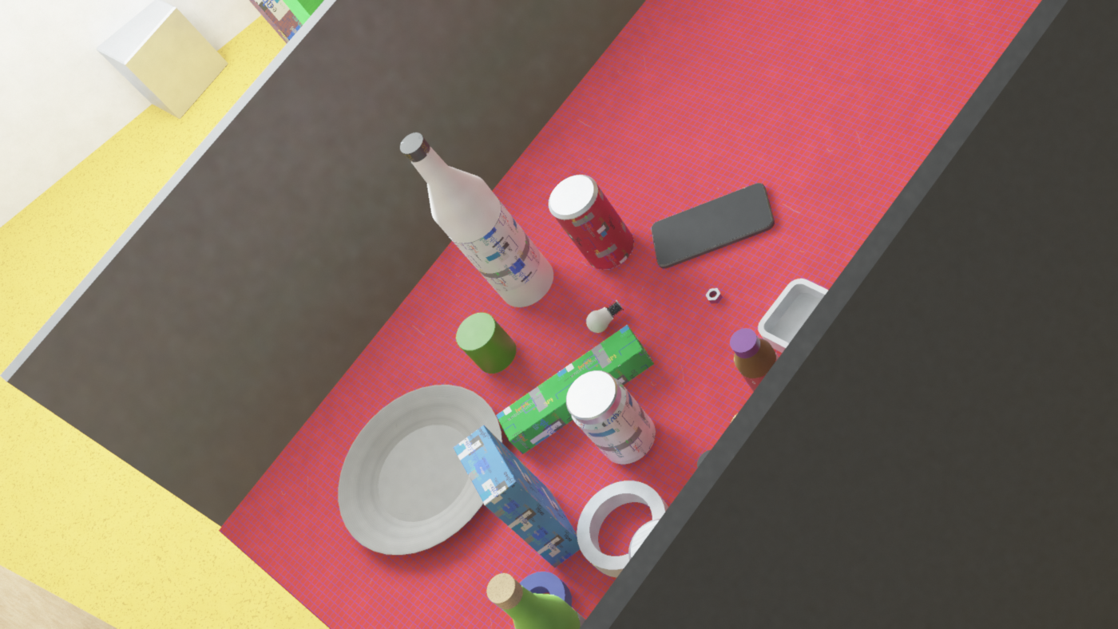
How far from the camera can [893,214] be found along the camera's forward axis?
44.16 inches

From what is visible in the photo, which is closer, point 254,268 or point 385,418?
point 385,418

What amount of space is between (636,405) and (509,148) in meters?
0.748

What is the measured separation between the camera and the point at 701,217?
5.924ft

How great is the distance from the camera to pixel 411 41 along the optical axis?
205.5cm

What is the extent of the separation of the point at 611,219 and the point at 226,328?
23.42 inches

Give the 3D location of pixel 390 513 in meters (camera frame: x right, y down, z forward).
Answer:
(-0.207, 0.245, 1.779)

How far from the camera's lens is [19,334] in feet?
11.679

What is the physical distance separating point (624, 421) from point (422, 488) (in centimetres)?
31.0

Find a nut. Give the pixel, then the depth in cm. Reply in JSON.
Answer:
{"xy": [711, 294], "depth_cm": 174.2}

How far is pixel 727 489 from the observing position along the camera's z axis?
1080mm

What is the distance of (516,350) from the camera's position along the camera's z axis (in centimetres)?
183.3

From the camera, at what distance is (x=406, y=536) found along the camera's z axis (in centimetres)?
174.0

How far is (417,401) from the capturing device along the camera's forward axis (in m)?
1.841

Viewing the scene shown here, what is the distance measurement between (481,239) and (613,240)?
0.552ft

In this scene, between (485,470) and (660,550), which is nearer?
(660,550)

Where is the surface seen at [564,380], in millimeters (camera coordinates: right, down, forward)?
(7, 79, 1728)

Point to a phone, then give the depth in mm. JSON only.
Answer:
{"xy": [712, 225], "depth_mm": 1791}

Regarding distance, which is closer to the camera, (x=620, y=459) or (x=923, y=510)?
(x=923, y=510)
